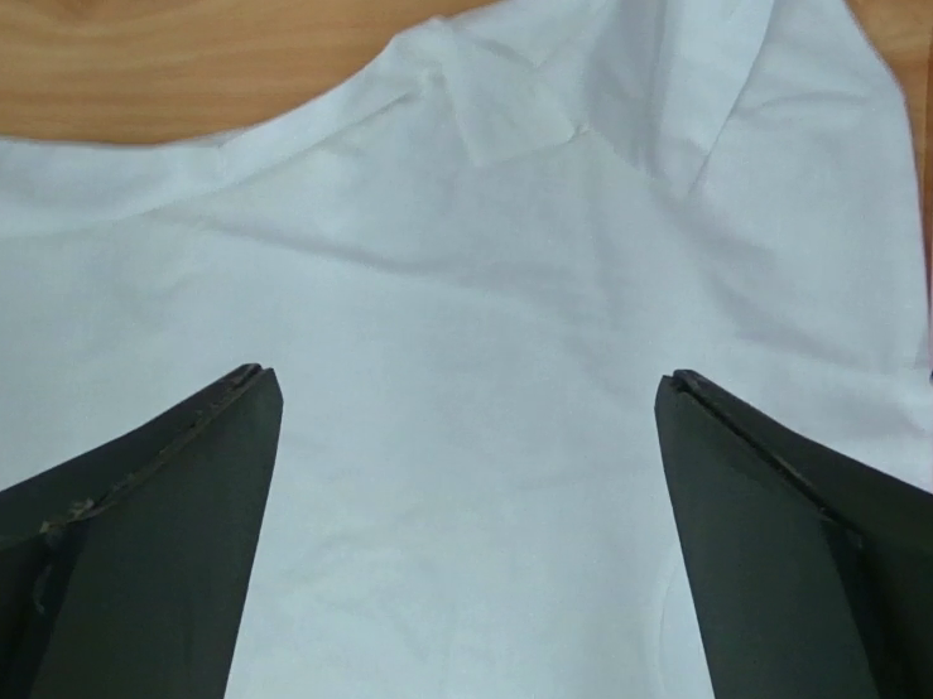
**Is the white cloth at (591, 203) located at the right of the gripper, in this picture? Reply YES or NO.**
YES

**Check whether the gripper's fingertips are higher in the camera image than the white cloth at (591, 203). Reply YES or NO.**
NO.

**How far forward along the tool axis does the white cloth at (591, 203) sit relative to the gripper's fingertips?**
I'd say 17.0cm.

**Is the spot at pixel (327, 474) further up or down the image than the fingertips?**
In the image, the spot at pixel (327, 474) appears further down.

